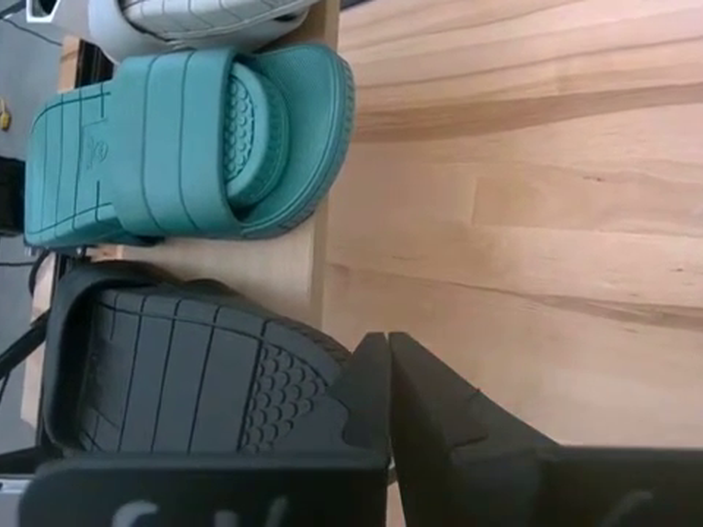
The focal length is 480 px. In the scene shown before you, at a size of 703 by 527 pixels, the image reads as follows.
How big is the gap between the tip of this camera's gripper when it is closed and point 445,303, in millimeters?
275

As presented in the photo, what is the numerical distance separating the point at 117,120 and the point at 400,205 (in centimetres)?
22.6

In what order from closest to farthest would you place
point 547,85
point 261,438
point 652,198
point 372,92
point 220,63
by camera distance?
point 261,438 < point 220,63 < point 652,198 < point 547,85 < point 372,92

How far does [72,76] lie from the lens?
0.758 metres

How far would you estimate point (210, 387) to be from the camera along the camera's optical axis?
0.670 ft

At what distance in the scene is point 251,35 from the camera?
0.255 m

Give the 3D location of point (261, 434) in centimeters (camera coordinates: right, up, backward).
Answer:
(-3.6, -6.8, -18.7)

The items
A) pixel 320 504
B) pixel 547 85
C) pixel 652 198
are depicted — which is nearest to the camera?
pixel 320 504

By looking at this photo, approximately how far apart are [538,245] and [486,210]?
47mm

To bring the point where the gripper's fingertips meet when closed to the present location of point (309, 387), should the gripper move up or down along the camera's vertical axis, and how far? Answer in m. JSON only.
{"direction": "down", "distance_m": 0.028}

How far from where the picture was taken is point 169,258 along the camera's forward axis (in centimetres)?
34.2

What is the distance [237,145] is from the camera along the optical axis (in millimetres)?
243

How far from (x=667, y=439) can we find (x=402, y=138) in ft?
0.945

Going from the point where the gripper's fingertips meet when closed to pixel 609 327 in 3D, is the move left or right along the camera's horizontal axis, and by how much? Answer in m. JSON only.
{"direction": "right", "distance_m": 0.158}

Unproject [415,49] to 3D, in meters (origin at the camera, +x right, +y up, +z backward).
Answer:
(0.055, 0.184, -0.408)

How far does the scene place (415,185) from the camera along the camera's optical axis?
15.73 inches

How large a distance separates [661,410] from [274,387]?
0.245 metres

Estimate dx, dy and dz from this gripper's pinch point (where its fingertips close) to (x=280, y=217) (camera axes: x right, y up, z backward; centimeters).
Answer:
(-4.7, 4.4, -14.3)

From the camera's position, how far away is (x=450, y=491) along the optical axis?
63 mm

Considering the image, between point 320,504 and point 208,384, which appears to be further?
point 208,384

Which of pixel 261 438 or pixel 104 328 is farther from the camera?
pixel 104 328

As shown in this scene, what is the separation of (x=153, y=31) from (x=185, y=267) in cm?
14.9

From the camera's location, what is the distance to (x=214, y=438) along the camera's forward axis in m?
0.200

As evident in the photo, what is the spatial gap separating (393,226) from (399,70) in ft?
0.447

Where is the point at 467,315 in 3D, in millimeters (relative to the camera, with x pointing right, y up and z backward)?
(89, -40, -364)

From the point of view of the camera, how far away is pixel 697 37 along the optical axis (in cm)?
29.0

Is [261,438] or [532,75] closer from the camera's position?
[261,438]
